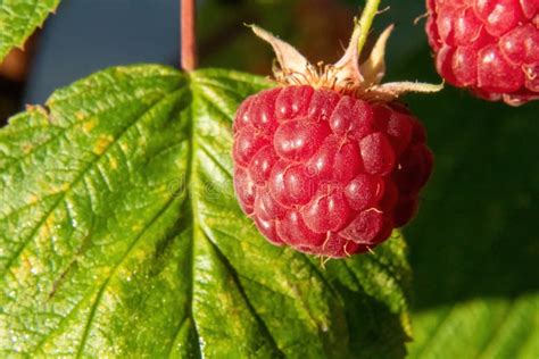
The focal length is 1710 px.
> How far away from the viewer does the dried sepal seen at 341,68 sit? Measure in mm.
165 millimetres
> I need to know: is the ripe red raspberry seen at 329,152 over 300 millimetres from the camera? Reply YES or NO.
NO
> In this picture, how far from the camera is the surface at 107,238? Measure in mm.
172 millimetres
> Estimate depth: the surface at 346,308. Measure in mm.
177 millimetres
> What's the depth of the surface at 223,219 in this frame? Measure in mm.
176 millimetres
